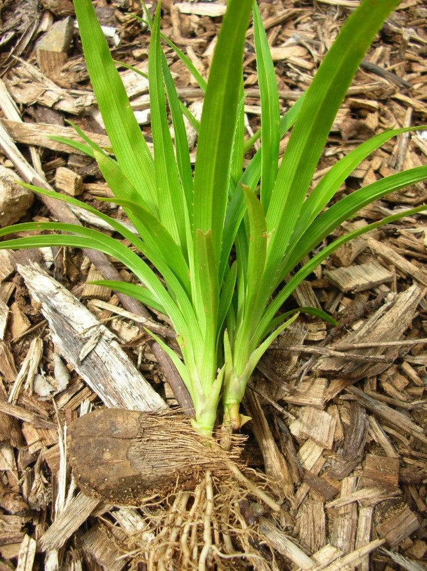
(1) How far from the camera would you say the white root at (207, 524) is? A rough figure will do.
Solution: Approx. 0.27 metres.
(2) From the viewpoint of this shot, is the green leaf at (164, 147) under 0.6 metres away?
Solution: Yep.
